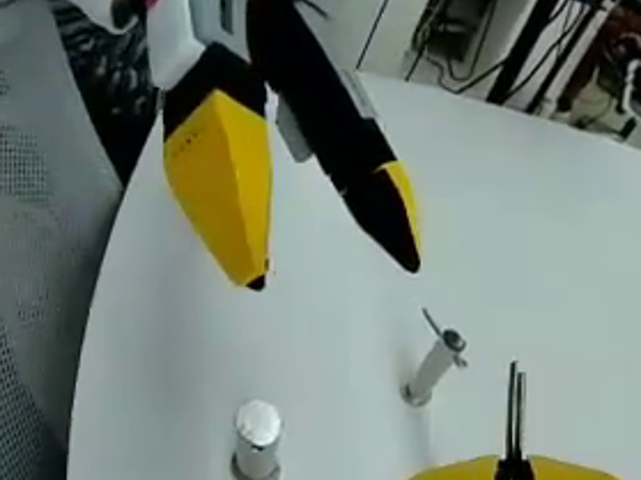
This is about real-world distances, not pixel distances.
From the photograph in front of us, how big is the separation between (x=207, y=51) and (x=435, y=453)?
23.0 cm

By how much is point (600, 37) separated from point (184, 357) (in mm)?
2414

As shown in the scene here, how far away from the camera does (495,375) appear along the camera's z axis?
29.4cm

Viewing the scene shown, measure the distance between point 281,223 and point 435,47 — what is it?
89.13 inches

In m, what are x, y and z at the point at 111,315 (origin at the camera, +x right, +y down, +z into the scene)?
(-0.130, 0.043, 0.274)

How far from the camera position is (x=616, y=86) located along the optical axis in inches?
72.39

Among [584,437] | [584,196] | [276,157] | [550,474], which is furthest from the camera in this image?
[584,196]

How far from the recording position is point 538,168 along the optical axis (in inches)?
19.15

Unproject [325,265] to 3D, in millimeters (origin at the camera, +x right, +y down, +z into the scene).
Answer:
(3, 17, 334)

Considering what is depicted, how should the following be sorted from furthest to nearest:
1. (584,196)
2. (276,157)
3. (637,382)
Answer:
(584,196)
(276,157)
(637,382)

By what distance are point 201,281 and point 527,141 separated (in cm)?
40.7

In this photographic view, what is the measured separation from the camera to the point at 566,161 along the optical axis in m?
0.513

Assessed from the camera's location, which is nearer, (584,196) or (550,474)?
(550,474)

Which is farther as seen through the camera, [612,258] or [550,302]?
[612,258]

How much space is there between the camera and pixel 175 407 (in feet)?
0.806

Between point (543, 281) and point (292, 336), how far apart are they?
8.36 inches

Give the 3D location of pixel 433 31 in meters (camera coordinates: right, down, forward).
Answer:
(0.511, -1.060, 2.260)

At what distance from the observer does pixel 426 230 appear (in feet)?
1.240

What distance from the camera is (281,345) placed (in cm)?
28.5

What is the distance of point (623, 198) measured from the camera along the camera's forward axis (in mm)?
493

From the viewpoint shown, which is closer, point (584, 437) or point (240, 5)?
point (240, 5)

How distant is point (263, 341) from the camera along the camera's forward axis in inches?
11.20

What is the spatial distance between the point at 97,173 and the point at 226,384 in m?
0.180
